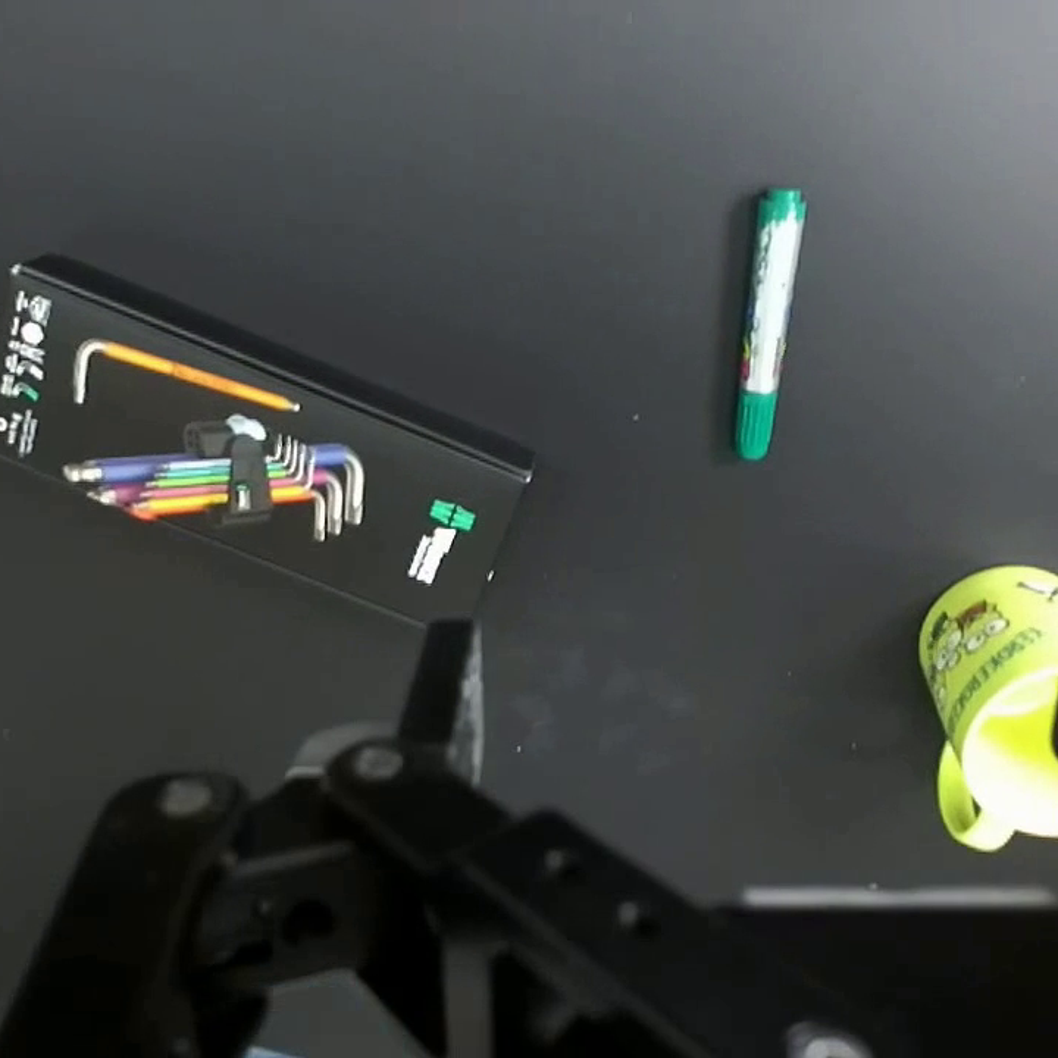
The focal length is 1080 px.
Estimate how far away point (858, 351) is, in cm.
48.8
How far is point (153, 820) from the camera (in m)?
0.104
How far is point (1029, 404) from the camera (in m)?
0.491
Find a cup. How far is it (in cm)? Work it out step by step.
Pixel: (977, 645)
Opposite edges: (1005, 566), (1018, 833)
Apparent size = √((1018 − 1005)² + (833 − 566)²) = 267 px
Physical size ≈ 12.4 cm
Distance = focal length × physical size / apparent size = 1080 × 12.4 / 267 = 50.2 cm
